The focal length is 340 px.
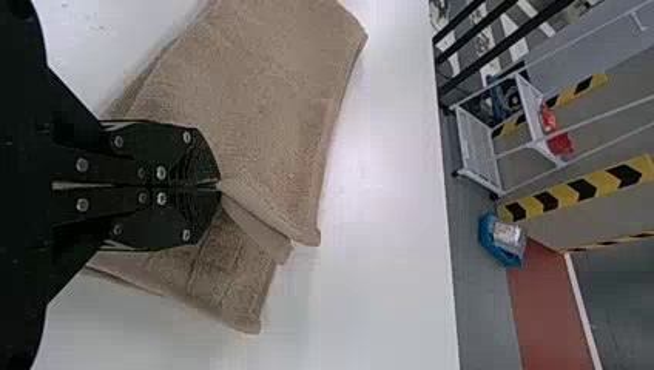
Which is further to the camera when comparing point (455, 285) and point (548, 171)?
point (548, 171)

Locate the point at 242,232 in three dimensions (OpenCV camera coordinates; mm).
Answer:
(-69, 37, 258)

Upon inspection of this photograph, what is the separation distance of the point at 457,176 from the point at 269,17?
190.8 centimetres

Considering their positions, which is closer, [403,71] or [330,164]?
[330,164]

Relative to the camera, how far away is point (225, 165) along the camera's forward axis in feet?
0.917

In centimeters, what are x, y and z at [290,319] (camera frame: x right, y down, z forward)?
(-3.3, 11.0, 26.9)

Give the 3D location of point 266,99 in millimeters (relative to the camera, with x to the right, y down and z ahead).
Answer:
(-64, -82, 326)

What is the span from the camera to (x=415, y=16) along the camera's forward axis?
64.6 cm

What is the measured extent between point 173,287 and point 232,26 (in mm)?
250

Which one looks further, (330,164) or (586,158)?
(586,158)

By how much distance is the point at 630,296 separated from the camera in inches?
115.77

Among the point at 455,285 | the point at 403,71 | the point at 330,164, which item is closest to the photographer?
the point at 330,164

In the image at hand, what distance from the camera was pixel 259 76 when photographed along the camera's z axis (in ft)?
1.090

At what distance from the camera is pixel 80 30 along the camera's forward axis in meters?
0.265

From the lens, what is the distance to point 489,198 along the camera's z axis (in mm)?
2202

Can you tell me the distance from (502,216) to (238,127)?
87.91 inches

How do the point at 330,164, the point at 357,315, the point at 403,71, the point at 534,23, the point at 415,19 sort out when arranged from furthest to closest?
the point at 534,23, the point at 415,19, the point at 403,71, the point at 330,164, the point at 357,315

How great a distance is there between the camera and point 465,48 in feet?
9.938

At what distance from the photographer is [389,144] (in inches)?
17.20

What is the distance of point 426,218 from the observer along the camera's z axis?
41.9cm

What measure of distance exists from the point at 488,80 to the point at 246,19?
2797mm

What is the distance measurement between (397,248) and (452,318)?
0.335ft

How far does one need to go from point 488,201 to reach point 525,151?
15.85 inches
